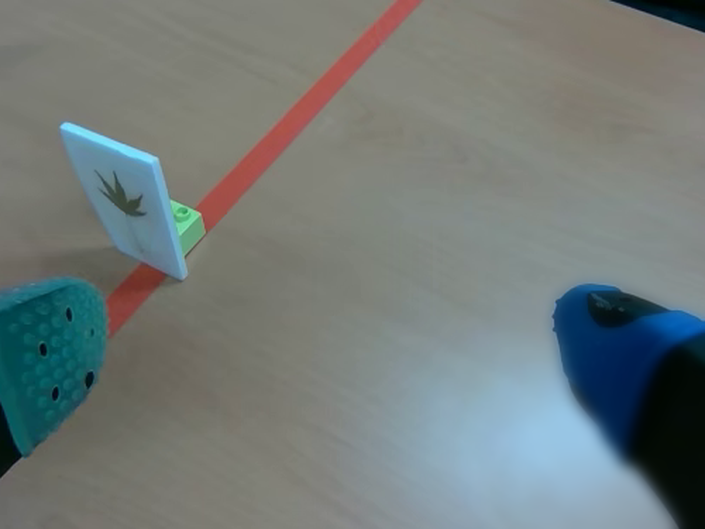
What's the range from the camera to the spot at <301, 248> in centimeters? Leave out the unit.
36.2
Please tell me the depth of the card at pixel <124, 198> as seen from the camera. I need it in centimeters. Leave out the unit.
30.5
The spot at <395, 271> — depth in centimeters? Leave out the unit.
35.4
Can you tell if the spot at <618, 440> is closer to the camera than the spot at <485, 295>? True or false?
true
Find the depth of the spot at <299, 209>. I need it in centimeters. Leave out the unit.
37.9
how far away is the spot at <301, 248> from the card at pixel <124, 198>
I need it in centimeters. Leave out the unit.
10.9
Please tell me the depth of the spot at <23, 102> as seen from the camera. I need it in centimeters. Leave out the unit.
43.0
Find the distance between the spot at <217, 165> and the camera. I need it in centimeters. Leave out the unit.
40.0
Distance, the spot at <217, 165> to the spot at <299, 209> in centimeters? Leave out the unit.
7.1
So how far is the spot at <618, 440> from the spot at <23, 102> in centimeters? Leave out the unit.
47.3
